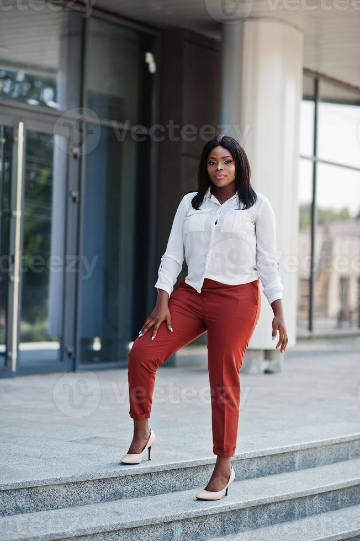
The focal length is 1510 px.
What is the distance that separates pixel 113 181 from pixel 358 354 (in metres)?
6.56

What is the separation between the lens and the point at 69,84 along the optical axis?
15.0 metres

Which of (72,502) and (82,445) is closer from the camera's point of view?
(72,502)

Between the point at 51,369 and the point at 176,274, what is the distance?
7583 millimetres

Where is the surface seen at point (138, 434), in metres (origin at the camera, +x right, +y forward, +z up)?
(-0.20, 7.14, -0.78)

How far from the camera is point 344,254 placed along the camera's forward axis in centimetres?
2194

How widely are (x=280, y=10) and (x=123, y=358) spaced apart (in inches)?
161

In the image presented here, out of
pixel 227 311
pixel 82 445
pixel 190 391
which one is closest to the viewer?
pixel 227 311

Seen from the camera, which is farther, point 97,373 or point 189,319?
point 97,373

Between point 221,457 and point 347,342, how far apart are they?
15347mm

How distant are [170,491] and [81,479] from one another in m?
0.71

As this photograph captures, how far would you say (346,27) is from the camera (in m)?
16.0

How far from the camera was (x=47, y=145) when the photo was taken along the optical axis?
48.3 ft

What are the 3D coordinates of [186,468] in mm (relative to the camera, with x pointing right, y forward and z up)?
(32, 7504, -990)

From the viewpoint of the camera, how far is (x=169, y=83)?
54.1ft

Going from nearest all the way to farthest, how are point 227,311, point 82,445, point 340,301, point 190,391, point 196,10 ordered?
point 227,311
point 82,445
point 190,391
point 196,10
point 340,301

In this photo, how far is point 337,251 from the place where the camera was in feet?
71.3

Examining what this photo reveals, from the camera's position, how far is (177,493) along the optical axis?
730cm

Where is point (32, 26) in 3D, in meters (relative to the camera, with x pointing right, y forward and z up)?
(-1.42, 14.51, 2.36)

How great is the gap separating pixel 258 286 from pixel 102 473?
44.8 inches

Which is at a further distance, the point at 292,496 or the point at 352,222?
the point at 352,222

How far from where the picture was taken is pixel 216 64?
56.3ft

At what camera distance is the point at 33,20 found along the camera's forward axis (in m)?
14.5
